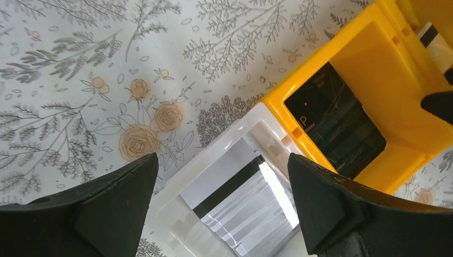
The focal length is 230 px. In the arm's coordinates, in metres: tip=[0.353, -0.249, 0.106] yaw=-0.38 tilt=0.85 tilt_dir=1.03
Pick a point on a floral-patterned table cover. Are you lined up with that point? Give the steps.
Floral-patterned table cover: at (132, 75)
Going straight down, the gripper lands at: (220, 155)
Offset right in the picture ≈ -0.077 m
Offset up in the picture ≈ 0.071 m
Picture right, in the arm's axes = (cos(yaw), sin(yaw)) = (cos(-0.38), sin(-0.38)) = (0.929, -0.371)
Picture up, in the arm's axes = (-sin(yaw), cos(yaw)) = (0.371, 0.929)
Move = offset right * picture right + offset up * picture up = -0.077 * (0.929, -0.371) + 0.071 * (0.371, 0.929) = (-0.045, 0.095) m
Goal = tip + move = (0.353, -0.249) + (-0.045, 0.095) = (0.308, -0.154) m
Distance to move = sqrt((-0.045)^2 + 0.095^2) = 0.105 m
Lined up (within 0.02 m)? 0.105 >= 0.02, so no
